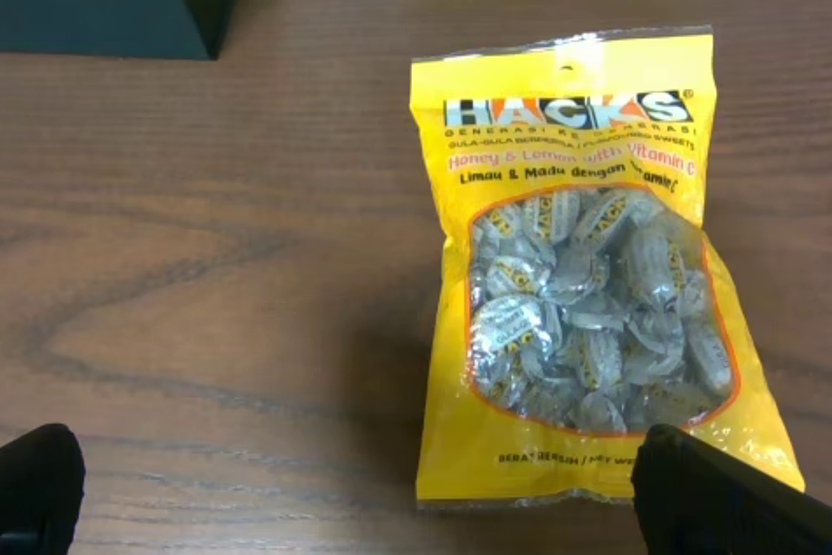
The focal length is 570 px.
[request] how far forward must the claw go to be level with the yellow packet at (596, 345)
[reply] 7.8 cm.
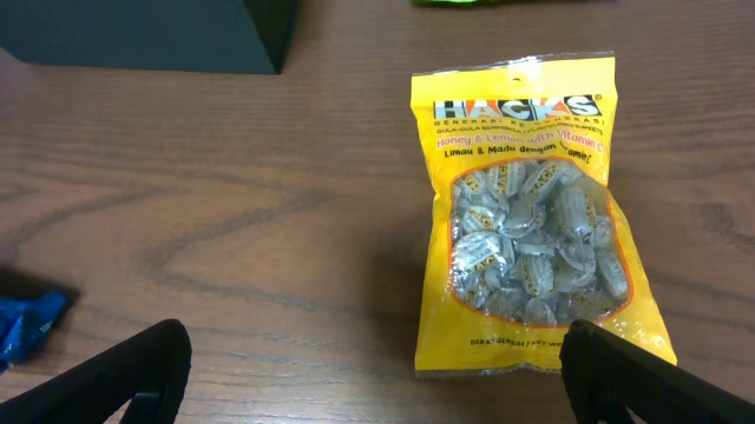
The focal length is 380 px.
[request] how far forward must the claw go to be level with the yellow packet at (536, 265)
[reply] 7.8 cm.
